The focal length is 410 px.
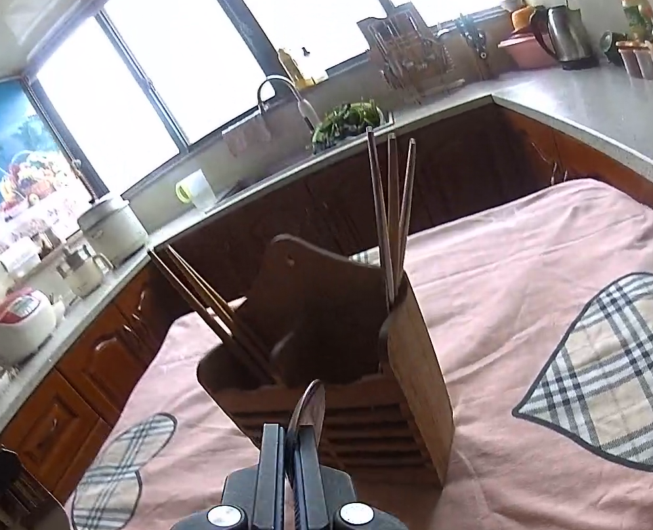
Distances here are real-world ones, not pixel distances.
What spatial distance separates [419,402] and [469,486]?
0.084m

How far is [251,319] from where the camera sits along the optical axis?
303 mm

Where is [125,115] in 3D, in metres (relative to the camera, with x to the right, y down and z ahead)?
(-1.164, -0.949, 2.111)

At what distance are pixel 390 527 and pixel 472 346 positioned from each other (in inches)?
12.44

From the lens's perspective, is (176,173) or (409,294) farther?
(176,173)

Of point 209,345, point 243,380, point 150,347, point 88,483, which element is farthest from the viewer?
point 150,347

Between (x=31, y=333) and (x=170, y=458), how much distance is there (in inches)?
42.43

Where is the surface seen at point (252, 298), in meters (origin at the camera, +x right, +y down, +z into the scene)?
(-0.054, 0.024, 0.296)

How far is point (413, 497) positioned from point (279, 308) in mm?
169

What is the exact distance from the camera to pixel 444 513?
22.7cm

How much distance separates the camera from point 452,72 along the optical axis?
58.49 inches

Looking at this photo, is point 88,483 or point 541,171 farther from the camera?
point 541,171

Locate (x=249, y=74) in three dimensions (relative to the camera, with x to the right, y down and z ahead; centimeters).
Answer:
(-37.7, -102.6, 195.5)

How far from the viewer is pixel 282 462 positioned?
0.096m

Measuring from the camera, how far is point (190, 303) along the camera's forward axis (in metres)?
0.294

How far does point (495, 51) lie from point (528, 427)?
1649mm

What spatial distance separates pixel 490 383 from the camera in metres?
0.312

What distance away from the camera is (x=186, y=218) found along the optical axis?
184.9 cm

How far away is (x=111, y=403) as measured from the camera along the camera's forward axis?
1146 mm

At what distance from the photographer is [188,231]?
154.4cm

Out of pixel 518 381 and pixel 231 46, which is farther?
pixel 231 46

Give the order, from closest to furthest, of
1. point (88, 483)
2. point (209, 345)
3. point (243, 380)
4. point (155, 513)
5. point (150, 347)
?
point (243, 380) < point (155, 513) < point (88, 483) < point (209, 345) < point (150, 347)

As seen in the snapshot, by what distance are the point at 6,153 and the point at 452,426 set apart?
2.479 meters
